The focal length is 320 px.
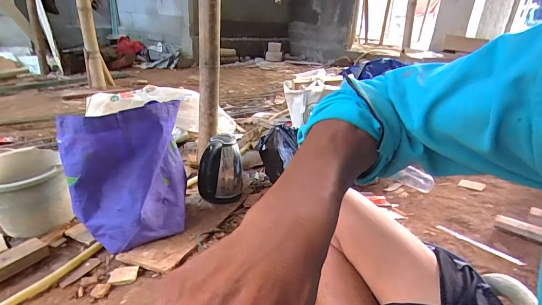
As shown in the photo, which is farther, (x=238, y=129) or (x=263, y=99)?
(x=263, y=99)

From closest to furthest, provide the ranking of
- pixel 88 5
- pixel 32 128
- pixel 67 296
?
1. pixel 67 296
2. pixel 32 128
3. pixel 88 5

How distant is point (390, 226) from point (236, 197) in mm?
703

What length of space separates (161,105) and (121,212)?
30.5 centimetres

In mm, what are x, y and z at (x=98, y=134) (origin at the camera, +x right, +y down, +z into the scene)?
(-428, -45, 795)

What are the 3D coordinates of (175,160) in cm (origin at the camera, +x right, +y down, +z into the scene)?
(-29.2, 2.6, 98.5)

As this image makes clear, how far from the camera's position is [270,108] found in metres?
2.33

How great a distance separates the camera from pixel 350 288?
0.43 meters

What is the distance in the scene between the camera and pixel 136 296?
711mm

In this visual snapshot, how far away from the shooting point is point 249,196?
115.3cm

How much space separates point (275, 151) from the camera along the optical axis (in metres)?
1.26

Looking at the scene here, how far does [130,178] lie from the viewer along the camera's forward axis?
852 millimetres

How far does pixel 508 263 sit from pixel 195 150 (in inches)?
51.61

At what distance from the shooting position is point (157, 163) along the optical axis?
89.8cm

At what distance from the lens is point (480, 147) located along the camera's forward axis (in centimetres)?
28.5

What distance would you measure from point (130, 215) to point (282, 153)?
554mm

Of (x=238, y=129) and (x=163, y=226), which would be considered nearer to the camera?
(x=163, y=226)

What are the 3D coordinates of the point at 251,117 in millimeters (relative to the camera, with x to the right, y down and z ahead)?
(-132, -231, 2137)

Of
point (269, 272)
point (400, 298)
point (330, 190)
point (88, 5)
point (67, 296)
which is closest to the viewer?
point (269, 272)

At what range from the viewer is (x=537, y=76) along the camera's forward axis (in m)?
0.23

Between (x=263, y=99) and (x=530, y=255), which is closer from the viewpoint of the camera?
(x=530, y=255)

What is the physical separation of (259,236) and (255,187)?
3.541 ft

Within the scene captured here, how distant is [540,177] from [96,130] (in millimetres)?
844
